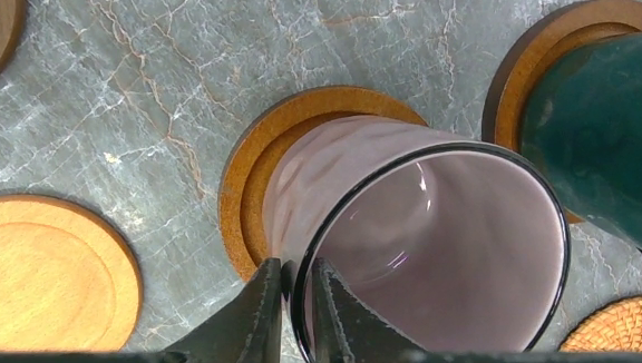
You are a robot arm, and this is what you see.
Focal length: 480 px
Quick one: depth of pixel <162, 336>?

22.3cm.

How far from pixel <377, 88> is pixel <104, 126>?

11.8cm.

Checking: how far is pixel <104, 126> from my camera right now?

19.4cm.

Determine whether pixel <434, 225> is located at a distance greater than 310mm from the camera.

No.

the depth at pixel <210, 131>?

20.5cm.

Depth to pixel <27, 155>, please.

18.9cm.

